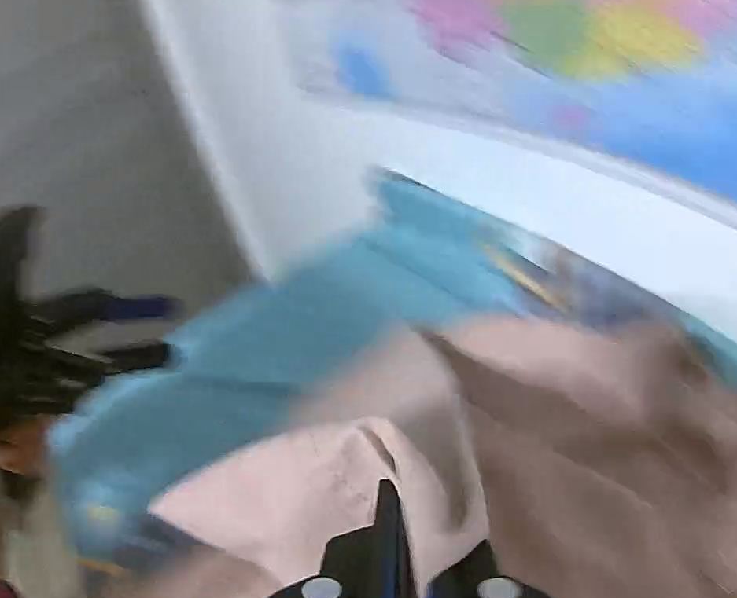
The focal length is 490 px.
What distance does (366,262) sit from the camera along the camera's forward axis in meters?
0.576

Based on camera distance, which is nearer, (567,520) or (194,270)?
(567,520)

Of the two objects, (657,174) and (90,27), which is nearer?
(657,174)

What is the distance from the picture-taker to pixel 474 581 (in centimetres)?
7.6

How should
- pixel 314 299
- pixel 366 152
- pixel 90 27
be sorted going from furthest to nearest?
pixel 90 27 > pixel 366 152 > pixel 314 299

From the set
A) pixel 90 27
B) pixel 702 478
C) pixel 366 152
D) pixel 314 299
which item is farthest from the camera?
pixel 90 27

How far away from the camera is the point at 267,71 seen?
0.797 m

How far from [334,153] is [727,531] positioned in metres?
0.708

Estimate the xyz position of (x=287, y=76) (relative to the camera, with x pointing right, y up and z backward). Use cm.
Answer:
(-13.7, 37.4, -74.2)

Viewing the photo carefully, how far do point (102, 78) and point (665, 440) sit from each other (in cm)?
147.1

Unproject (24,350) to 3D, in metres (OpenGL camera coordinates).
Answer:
(-0.232, -0.023, -0.267)

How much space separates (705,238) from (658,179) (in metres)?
0.054

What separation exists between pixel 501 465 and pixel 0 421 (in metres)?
0.317

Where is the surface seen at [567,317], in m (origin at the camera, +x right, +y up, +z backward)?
(0.183, -0.013, -0.423)

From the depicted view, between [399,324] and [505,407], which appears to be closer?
[505,407]

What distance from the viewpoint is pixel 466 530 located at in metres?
0.091

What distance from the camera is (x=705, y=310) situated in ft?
1.008

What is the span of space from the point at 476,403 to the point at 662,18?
29.9 cm

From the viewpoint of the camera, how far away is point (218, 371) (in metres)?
0.467

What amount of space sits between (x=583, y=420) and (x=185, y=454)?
32.8 centimetres

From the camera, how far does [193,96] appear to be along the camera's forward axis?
50.69 inches

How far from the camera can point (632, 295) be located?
1.190ft

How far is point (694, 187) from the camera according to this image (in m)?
0.273
